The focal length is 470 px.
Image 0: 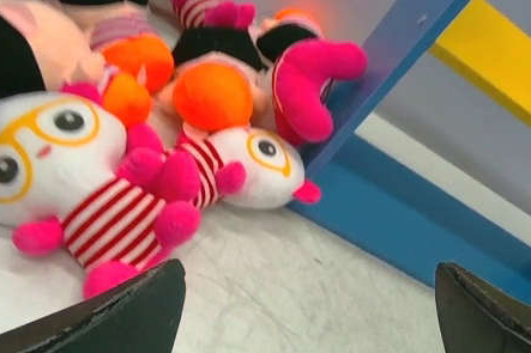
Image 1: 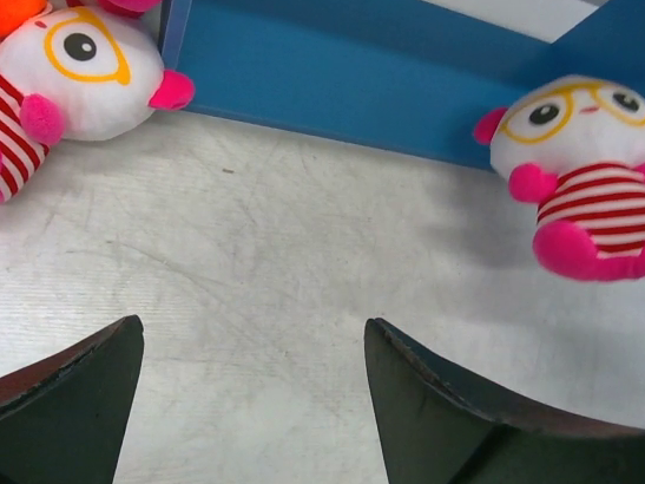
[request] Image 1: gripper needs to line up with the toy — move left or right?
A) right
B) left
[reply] A) right
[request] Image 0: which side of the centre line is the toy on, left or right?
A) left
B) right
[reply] A) left
